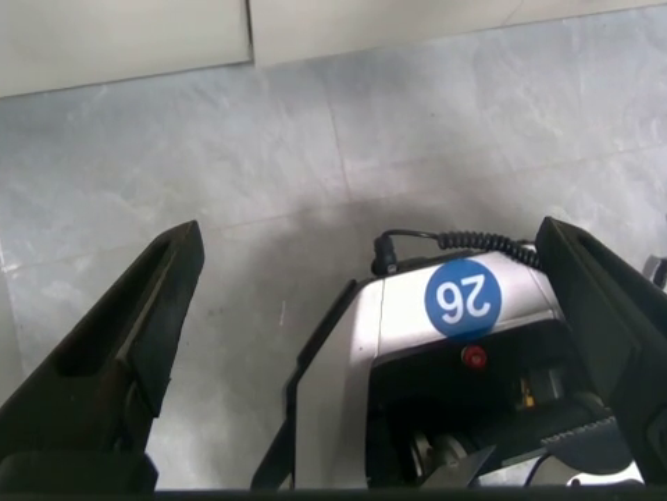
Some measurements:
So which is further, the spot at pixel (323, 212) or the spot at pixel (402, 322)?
The spot at pixel (323, 212).

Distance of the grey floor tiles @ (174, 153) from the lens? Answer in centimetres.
67 cm.

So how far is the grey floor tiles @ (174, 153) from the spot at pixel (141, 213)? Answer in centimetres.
10 cm.

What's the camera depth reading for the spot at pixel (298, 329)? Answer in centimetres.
69 cm.

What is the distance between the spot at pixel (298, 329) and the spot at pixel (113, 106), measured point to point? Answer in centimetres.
43 cm.

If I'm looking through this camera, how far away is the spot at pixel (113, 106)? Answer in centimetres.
66 cm.

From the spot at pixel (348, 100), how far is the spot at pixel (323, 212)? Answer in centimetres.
19 cm.

